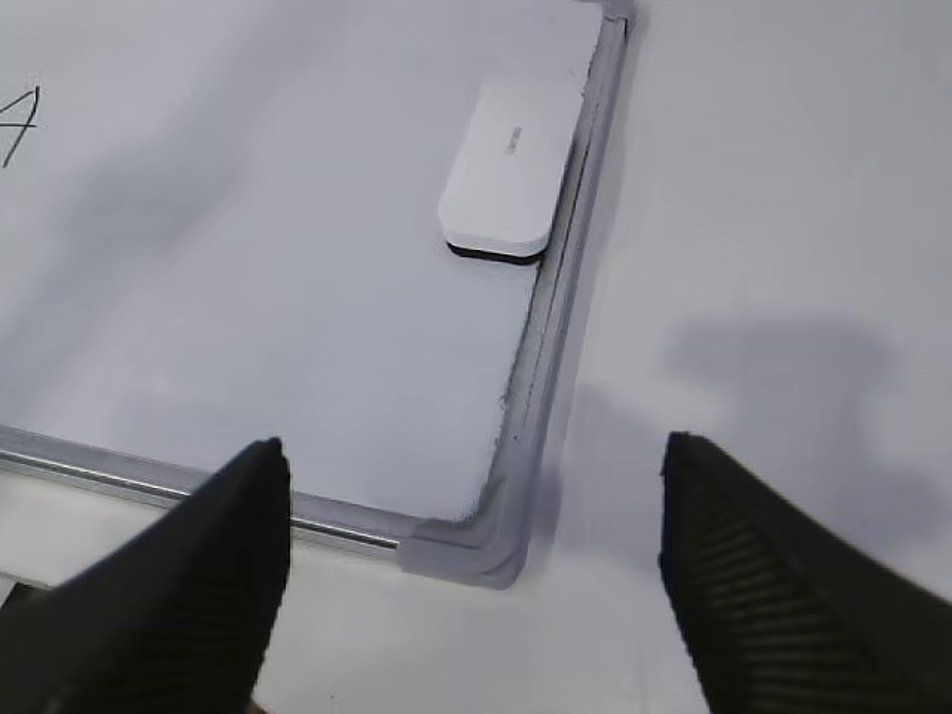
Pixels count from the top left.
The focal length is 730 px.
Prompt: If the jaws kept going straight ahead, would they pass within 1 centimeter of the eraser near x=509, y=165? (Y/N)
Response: N

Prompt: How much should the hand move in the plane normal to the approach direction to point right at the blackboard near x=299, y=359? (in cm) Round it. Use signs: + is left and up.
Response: 8, -9

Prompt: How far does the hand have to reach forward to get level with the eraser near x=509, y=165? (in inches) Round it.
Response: 12

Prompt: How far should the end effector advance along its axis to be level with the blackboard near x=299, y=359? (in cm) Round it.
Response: 23

